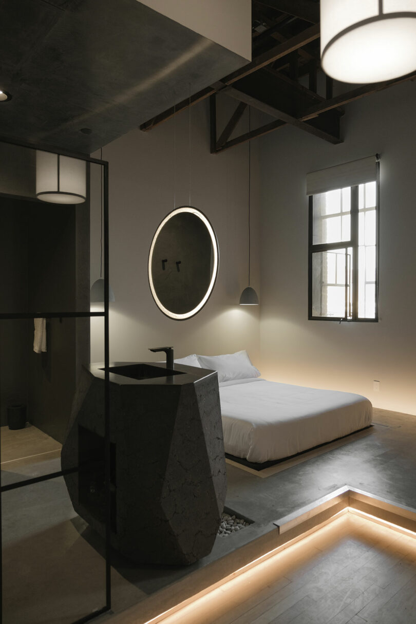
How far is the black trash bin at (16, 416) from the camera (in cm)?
145.8
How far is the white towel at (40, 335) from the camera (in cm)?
154.8
